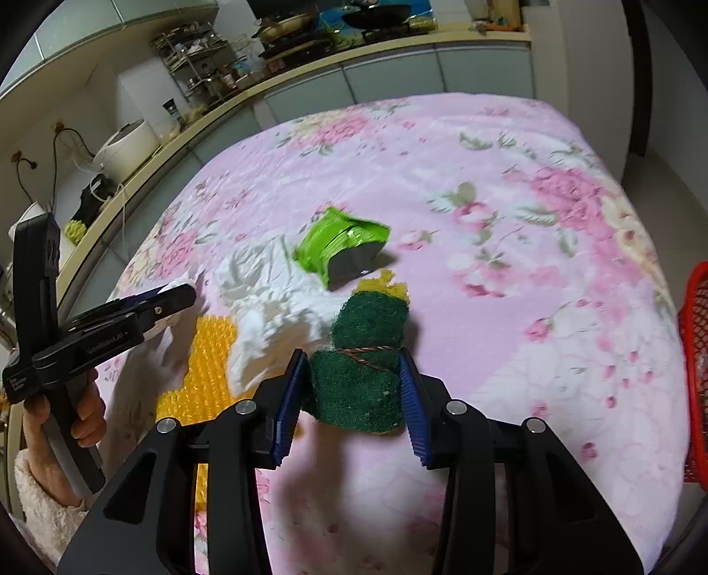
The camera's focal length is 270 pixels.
Query: How wide is the green snack wrapper from the gripper's point of view, in cm?
Result: 4.8
Query: Of the two, the yellow bubble-wrap sheet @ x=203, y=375 and the rolled green scouring sponge, which is closest to the camera?
Result: rolled green scouring sponge
Query: Next, the distance between the green snack wrapper @ x=340, y=246 and the yellow bubble-wrap sheet. Use cm.
Result: 10.9
